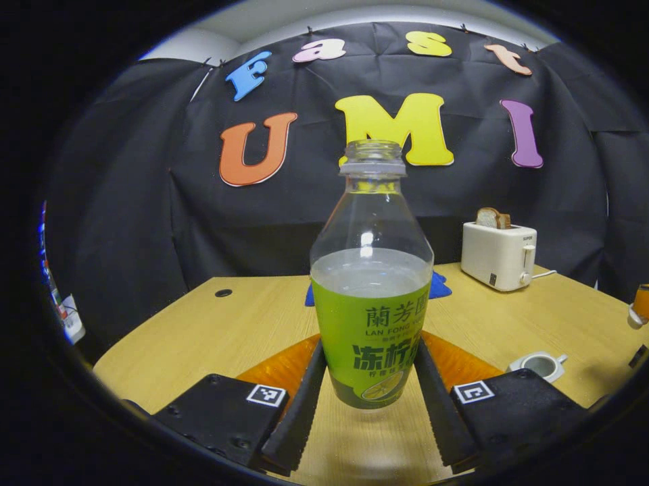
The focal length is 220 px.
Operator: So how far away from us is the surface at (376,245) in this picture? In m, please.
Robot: It's roughly 0.087 meters from the lens.
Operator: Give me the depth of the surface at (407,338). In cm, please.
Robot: 9.0 centimeters, roughly.
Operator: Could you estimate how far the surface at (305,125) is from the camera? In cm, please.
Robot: Estimated at 57.4 centimeters.
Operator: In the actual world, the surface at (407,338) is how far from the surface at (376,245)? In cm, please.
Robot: It comes to 5.6 centimeters.
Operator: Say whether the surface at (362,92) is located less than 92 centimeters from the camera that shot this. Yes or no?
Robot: Yes.
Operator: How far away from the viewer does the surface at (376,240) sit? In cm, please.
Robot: It's about 8.7 centimeters away.
